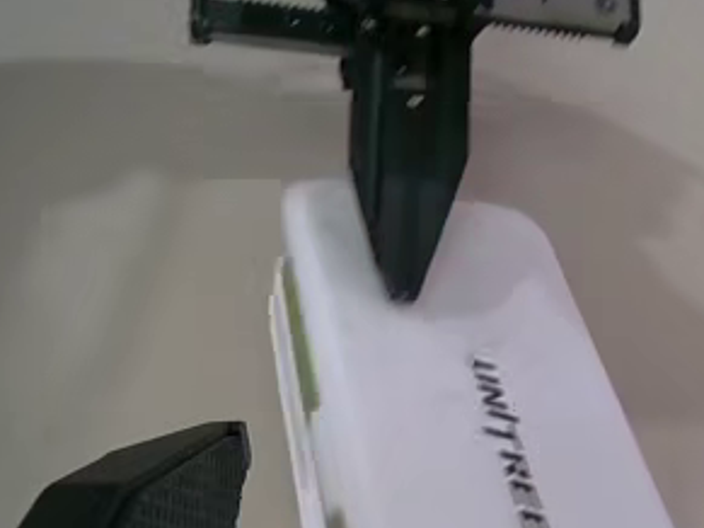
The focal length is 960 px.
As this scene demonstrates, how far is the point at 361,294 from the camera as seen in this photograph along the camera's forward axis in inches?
10.32

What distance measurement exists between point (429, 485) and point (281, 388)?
7.5 cm

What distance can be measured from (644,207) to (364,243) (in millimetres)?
142

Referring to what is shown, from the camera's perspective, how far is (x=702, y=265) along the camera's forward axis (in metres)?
0.343

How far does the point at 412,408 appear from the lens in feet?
0.769

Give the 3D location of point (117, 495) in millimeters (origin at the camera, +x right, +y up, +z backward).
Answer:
(-18, -18, -76)

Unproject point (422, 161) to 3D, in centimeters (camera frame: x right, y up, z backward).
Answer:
(1.9, 2.7, -26.0)

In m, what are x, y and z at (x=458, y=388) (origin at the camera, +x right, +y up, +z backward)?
(0.027, -0.032, -0.240)

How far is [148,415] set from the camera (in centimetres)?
27.7

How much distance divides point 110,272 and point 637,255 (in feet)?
0.600

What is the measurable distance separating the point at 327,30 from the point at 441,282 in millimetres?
81

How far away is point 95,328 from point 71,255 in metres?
0.034

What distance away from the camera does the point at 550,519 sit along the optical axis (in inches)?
8.44

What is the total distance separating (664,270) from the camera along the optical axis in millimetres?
340

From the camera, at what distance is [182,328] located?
0.992 feet

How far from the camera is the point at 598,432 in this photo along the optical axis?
0.235m

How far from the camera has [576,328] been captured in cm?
26.3

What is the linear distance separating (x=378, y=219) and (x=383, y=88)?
0.035 meters
